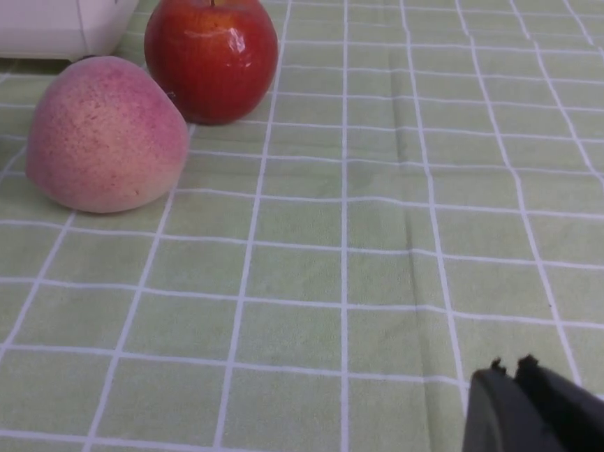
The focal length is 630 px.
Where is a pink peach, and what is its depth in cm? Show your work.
Pixel: (107, 147)
Endpoints: (33, 117), (186, 156)
Apparent span = sqrt((186 - 33)**2 + (156 - 117)**2) = 158 px
Real span ~ 7.4 cm
Distance from the camera = focal length * real span / apparent span = 630 * 7.4 / 158 = 29.5 cm
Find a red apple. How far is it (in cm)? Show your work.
Pixel: (209, 40)
Endpoints: (146, 62), (276, 62)
Apparent span = 276 - 146 = 130 px
Real span ~ 7.7 cm
Distance from the camera = focal length * real span / apparent span = 630 * 7.7 / 130 = 37.3 cm
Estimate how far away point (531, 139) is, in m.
0.393
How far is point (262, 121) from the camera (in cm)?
40.8
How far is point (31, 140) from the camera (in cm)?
31.1
